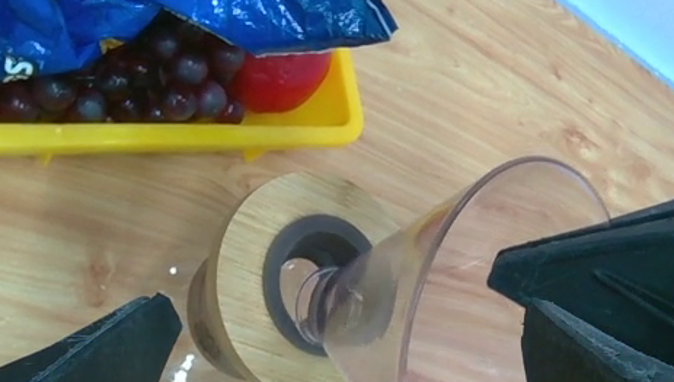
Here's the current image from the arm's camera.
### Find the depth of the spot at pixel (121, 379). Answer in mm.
about 120 mm

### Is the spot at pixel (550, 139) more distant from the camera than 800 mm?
no

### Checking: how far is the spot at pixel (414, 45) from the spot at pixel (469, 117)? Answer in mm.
about 80 mm

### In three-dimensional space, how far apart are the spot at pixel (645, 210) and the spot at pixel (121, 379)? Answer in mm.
about 176 mm

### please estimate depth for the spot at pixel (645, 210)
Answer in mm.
about 212 mm

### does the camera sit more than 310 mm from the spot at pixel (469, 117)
yes

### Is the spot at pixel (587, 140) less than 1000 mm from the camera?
yes

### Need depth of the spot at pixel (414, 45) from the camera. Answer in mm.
about 547 mm

